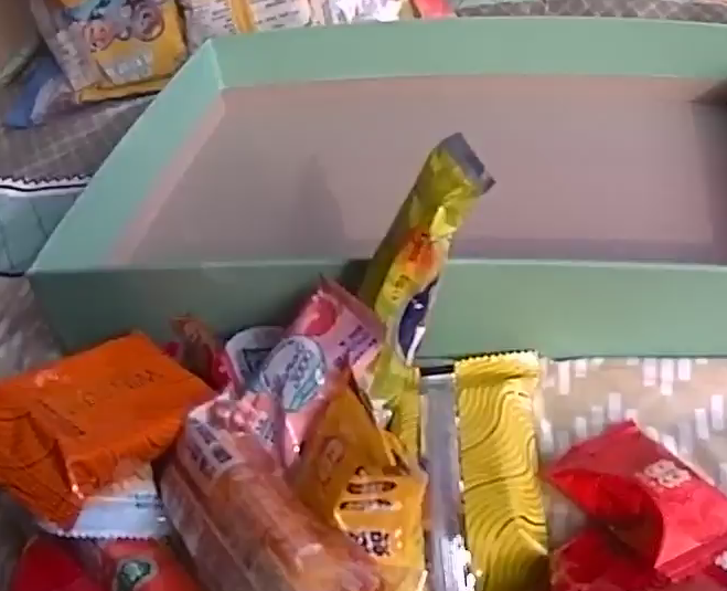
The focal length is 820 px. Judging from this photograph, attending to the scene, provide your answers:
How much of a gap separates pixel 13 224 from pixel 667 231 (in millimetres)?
405

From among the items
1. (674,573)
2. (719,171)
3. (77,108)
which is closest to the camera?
(674,573)

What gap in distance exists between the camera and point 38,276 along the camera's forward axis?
360 mm

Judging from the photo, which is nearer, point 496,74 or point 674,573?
point 674,573

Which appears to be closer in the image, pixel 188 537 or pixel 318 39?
pixel 188 537

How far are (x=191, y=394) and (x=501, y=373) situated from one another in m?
0.123

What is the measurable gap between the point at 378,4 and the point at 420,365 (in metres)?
0.328

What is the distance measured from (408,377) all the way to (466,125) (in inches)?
8.76

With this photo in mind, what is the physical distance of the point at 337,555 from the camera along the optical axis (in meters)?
0.239

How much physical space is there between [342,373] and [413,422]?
35 mm

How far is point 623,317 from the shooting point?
304 mm

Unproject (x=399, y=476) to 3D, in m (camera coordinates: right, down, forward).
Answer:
(0.012, 0.060, 0.269)

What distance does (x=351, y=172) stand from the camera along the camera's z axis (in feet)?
1.528

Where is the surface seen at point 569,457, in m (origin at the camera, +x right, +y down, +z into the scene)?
(0.076, 0.060, 0.293)

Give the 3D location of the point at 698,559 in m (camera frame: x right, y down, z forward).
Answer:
(0.108, 0.085, 0.242)

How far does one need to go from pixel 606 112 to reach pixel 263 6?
0.250 meters

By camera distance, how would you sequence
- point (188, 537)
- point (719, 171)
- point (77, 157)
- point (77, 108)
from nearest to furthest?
1. point (188, 537)
2. point (719, 171)
3. point (77, 157)
4. point (77, 108)

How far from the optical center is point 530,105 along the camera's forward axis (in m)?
0.491

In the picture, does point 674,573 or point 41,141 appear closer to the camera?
point 674,573

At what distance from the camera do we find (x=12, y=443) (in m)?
0.261

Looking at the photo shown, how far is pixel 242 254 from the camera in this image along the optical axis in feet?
1.409

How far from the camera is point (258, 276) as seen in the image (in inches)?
13.04

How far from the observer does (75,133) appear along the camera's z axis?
0.581 meters
